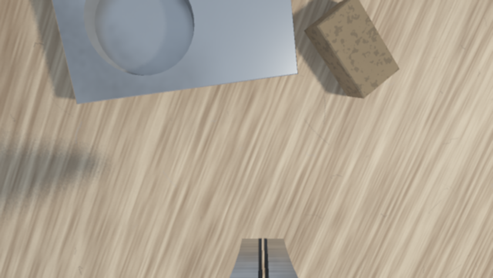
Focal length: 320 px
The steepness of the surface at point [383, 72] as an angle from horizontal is 0°.
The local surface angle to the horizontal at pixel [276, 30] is 0°.
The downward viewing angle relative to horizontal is 74°.
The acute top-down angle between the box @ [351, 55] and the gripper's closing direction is 54°.
